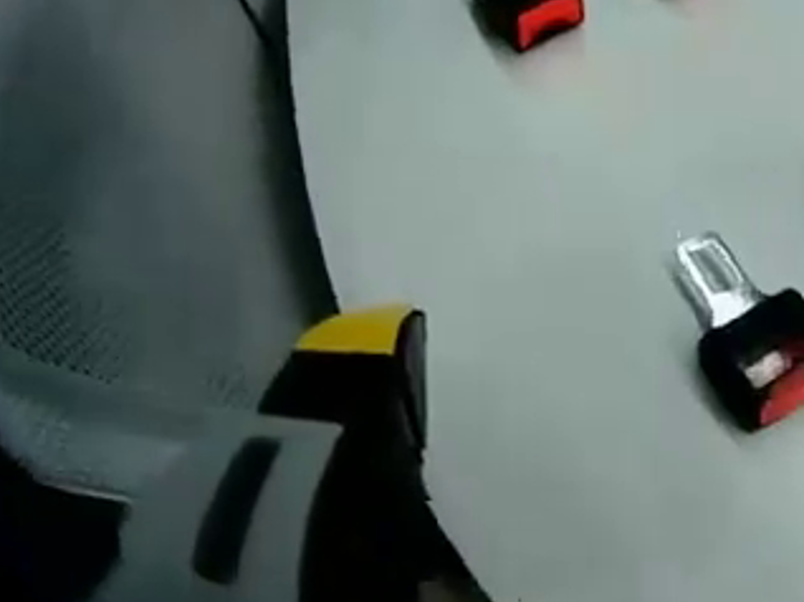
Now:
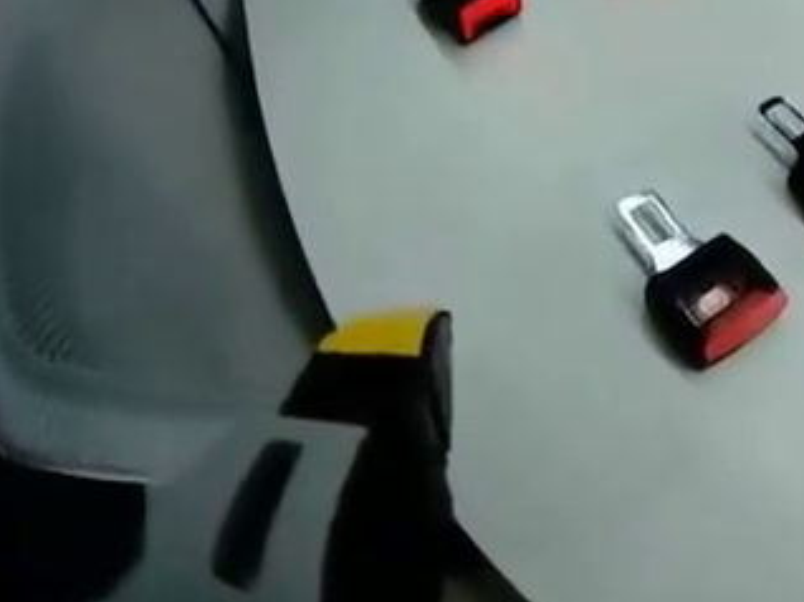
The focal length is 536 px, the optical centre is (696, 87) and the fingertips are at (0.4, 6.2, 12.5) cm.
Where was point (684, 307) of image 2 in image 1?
[743, 366]
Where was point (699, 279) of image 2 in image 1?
[761, 337]
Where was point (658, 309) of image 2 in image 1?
[713, 366]
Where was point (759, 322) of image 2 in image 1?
out of view
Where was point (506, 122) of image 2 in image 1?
[561, 142]
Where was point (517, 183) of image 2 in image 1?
[568, 211]
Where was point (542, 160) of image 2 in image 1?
[597, 188]
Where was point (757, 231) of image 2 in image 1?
out of view
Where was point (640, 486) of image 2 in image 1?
[680, 551]
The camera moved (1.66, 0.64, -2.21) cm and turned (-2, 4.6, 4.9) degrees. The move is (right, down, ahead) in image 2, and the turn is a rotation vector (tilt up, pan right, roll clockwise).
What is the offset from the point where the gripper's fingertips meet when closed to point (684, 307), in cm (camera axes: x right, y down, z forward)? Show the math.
Match in image 1: (743, 366)
Lens distortion: too large to triangulate
Depth by eye ≈ 20.3 cm
Right of the camera ≈ -0.5 cm
Down from the camera ≈ 8.8 cm
From the fingertips = (right, down, depth) − fingertips = (-0.5, 8.8, 20.3) − (0.4, 6.2, 12.5) = (-0.9, 2.6, 7.8) cm
Would closing now pinch that exact spot? no
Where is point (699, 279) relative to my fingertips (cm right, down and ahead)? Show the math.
Match in image 1: (761, 337)
Lens distortion: too large to triangulate
Depth by eye ≈ 21.2 cm
Right of the camera ≈ 0.1 cm
Down from the camera ≈ 7.9 cm
From the fingertips = (right, down, depth) − fingertips = (0.1, 7.9, 21.2) − (0.4, 6.2, 12.5) = (-0.3, 1.7, 8.7) cm
Would closing now pinch that exact spot? no
